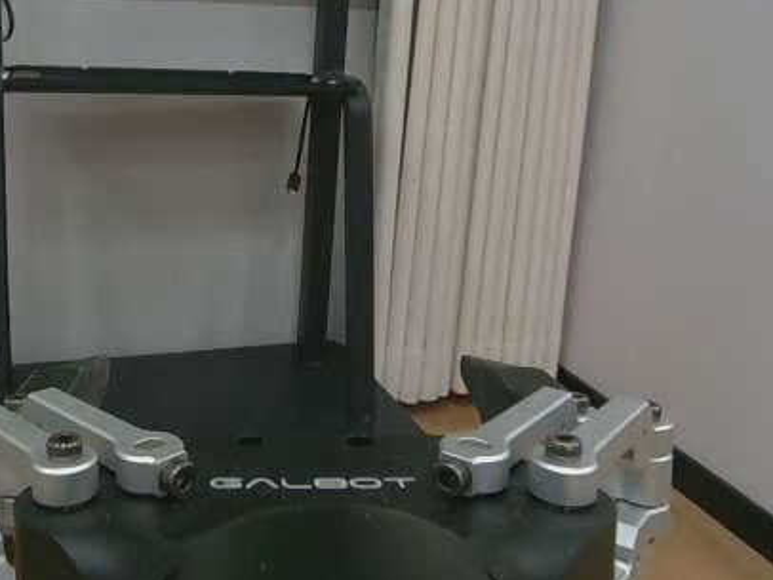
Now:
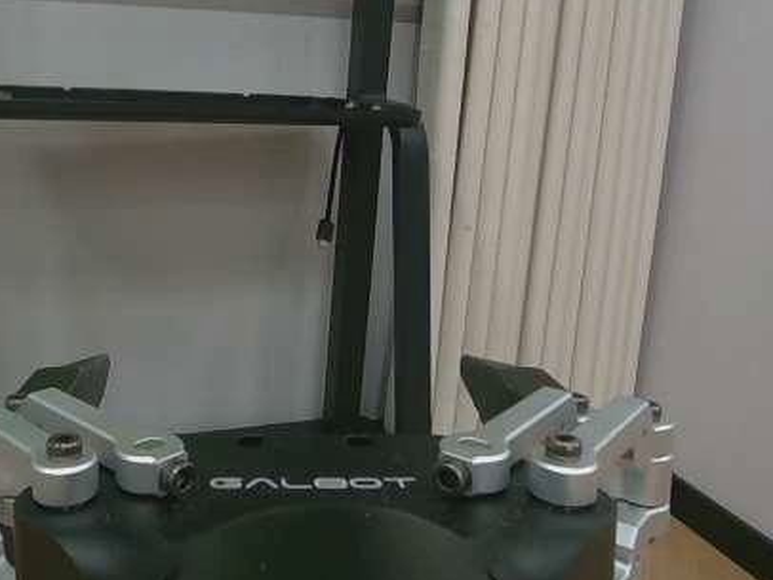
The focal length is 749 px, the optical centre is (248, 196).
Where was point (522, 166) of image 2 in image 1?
[460, 128]
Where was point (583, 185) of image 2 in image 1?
[513, 144]
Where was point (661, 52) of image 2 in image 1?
[580, 32]
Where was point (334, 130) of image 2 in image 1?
[303, 100]
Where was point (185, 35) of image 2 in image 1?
[180, 22]
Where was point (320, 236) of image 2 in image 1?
[290, 186]
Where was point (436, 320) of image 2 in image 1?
[390, 256]
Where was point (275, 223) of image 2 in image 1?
[257, 177]
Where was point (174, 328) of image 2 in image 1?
[174, 264]
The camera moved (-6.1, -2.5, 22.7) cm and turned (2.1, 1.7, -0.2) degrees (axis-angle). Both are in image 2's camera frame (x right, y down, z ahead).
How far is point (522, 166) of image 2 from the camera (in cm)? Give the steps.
Same point in image 1: (460, 128)
Lens distortion: small
Corrected for the turn = (460, 128) rotated by (-2.1, -1.7, 0.2) degrees = (436, 157)
Parallax in x = 436 - 522 = -86 px
Pixels from centre = 436 - 248 = 188 px
Depth = (focal length × move right - pixels from centre × move ahead) / parallax = (749 × (-6.1) - 188 × 22.7) / (-86) = (-4568.9 - 4267.6) / (-86) = -8836.5 / (-86) = 102.8 cm
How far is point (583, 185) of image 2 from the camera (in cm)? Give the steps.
Same point in image 1: (513, 144)
Lens distortion: small
Corrected for the turn = (513, 144) rotated by (-2.1, -1.7, 0.2) degrees = (488, 173)
Parallax in x = 488 - 583 = -95 px
Pixels from centre = 488 - 248 = 240 px
Depth = (focal length × move right - pixels from centre × move ahead) / parallax = (749 × (-6.1) - 240 × 22.7) / (-95) = (-4568.9 - 5448) / (-95) = -10016.9 / (-95) = 105.4 cm
